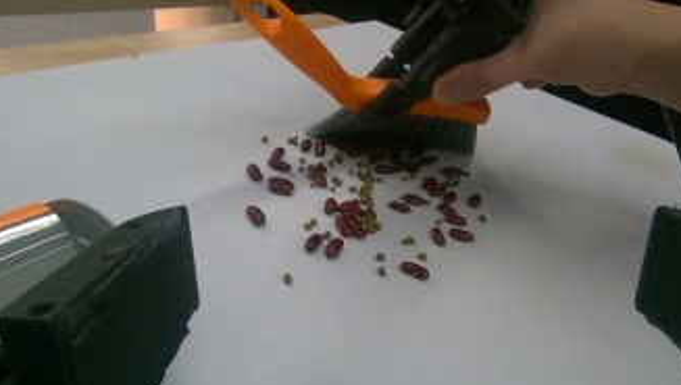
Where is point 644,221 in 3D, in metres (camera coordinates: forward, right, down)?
(0.357, 0.252, 0.024)

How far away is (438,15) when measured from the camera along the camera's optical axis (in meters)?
0.295

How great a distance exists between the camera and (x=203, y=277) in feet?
0.761

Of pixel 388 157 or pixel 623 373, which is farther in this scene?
pixel 388 157

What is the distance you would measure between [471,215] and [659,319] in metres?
0.242

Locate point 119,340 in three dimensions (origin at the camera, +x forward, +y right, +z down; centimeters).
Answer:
(6.6, -3.2, 2.2)

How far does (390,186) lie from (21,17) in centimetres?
151.7

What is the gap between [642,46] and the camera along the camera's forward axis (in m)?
0.249

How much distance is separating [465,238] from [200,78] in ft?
0.931

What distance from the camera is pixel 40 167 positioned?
28.3 cm

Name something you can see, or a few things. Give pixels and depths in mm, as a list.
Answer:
- orange brush [363, 84]: 312 mm

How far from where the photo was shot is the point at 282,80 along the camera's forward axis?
0.461 metres

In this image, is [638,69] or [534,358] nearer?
[534,358]

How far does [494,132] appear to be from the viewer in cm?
45.1

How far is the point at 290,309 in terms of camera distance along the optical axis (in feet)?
0.735

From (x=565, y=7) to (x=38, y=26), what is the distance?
1.612 meters

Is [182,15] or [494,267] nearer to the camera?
[494,267]

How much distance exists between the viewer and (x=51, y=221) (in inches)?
9.33
